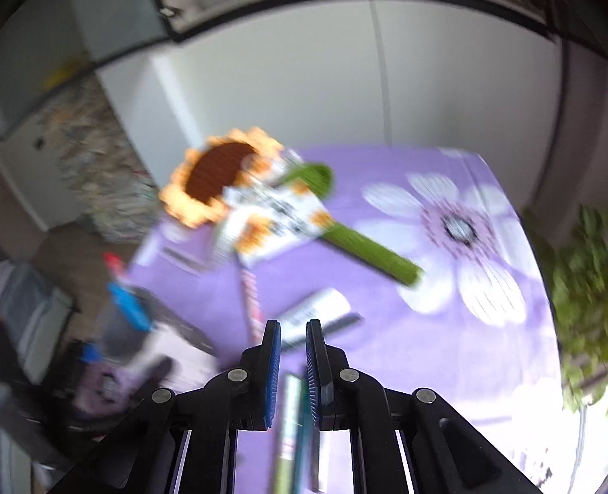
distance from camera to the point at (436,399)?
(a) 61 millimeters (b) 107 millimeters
a

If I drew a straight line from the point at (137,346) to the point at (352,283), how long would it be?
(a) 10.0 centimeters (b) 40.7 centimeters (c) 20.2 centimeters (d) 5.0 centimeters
c

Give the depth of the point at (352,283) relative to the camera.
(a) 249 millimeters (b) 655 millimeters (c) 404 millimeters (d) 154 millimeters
a

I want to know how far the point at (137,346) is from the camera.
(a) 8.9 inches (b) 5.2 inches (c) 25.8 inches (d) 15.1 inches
b

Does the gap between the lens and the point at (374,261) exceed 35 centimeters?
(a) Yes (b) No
b

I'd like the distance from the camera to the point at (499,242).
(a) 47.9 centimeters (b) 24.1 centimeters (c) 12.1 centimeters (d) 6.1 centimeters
b

